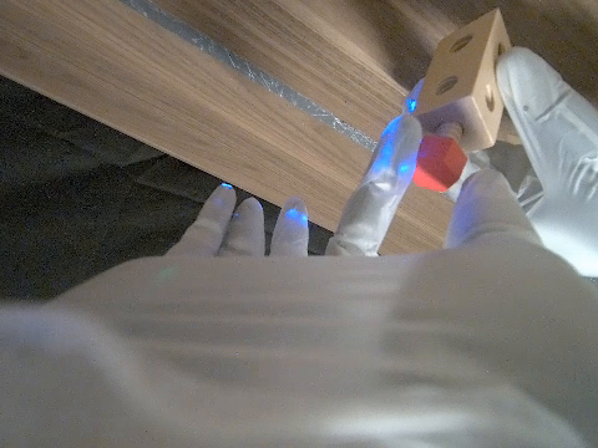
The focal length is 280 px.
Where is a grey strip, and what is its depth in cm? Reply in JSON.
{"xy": [305, 103], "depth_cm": 29.7}
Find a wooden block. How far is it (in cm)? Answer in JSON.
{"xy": [469, 69], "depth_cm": 13.8}
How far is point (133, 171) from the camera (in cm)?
45.4
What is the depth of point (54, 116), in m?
0.41
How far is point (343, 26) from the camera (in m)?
0.22
